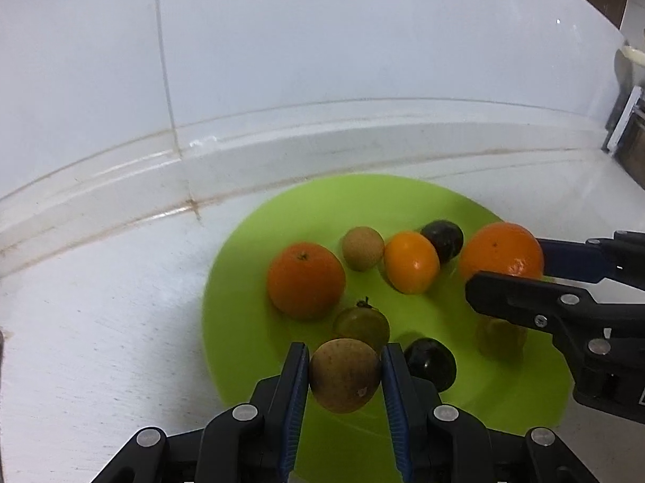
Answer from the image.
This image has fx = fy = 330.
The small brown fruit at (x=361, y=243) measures 2.4 cm across.
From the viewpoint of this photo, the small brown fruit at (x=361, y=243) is 18.7 cm away.
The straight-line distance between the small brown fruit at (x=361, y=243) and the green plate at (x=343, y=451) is 11.3 cm.
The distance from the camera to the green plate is 12.3 cm.
